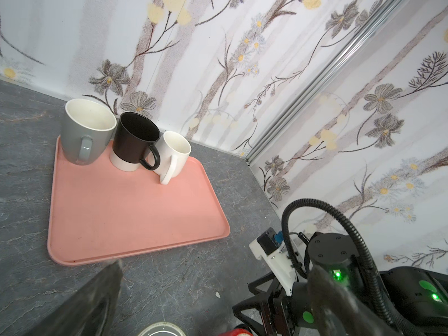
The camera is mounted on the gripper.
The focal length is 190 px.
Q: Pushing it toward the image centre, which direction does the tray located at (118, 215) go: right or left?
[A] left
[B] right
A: [B]
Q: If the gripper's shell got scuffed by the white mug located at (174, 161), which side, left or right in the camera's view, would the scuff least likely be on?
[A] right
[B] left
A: [A]
